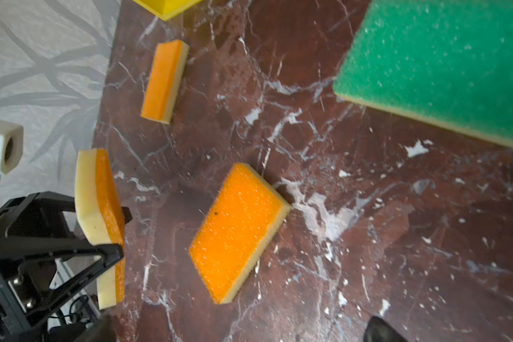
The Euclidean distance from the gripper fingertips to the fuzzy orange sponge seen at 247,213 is 15.3 cm.
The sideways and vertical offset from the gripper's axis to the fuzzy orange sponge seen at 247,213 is 0.8 cm to the right and 5.1 cm down.
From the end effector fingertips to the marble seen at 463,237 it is 14.5 cm.
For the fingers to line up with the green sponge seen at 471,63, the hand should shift 12.9 cm to the right.
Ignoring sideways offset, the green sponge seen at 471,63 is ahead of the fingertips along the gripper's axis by 9.6 cm.
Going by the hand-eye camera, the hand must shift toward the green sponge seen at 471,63 up.
